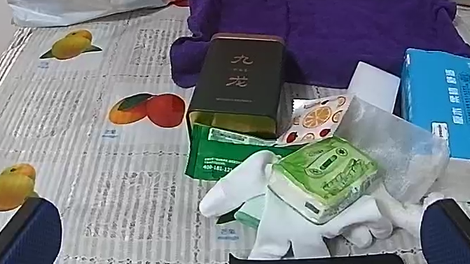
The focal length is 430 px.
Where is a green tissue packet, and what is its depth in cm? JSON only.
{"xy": [327, 178], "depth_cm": 30.4}
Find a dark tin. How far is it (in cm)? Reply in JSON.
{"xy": [243, 87], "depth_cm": 38.7}
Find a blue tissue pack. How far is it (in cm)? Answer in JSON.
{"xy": [450, 118], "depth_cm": 35.1}
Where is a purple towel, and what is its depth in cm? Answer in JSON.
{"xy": [320, 20], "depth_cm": 58.2}
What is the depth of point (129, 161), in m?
0.403
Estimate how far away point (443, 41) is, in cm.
51.8
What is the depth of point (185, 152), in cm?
41.2
